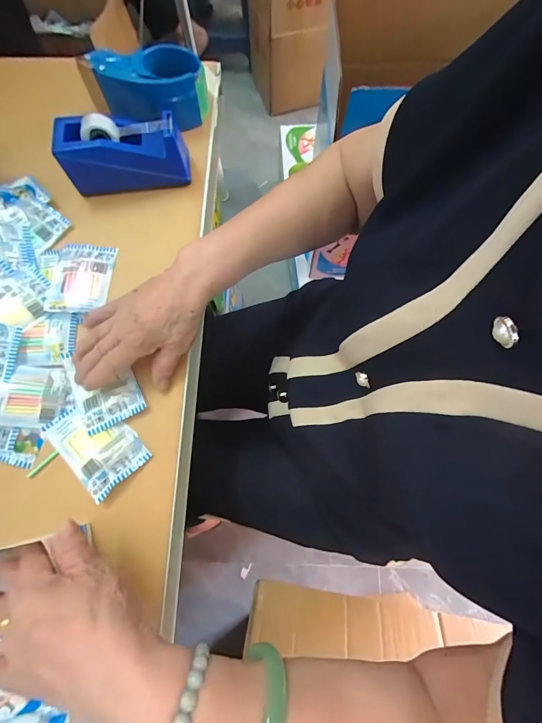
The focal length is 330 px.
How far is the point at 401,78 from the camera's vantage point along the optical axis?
579 mm

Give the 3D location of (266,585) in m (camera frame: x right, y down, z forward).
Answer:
(-0.007, 0.323, 0.468)

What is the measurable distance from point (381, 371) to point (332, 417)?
8.6 cm

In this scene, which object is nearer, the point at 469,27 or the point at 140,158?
the point at 140,158

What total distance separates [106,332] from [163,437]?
128 mm

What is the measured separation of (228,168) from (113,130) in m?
0.90

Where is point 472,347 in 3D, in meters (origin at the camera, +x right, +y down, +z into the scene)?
(0.119, -0.008, 0.193)

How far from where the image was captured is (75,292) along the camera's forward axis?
1.275ft

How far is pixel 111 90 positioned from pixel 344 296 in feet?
1.41

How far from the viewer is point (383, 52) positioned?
536mm

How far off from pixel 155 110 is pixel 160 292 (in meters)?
0.30

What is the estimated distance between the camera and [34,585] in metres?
0.23

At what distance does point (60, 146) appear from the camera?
381mm

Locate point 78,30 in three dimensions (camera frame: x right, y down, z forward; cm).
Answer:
(-59.9, -103.0, 101.1)

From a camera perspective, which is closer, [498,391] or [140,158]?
[498,391]

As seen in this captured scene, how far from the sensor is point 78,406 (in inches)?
13.87

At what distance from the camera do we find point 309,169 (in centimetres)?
35.1

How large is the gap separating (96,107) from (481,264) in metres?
0.54

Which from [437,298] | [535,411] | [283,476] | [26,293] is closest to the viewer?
[535,411]

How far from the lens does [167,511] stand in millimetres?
341

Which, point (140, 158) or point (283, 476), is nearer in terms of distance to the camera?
point (140, 158)

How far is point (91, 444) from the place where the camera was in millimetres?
338

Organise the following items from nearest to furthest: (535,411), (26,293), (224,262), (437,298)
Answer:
(535,411), (437,298), (224,262), (26,293)
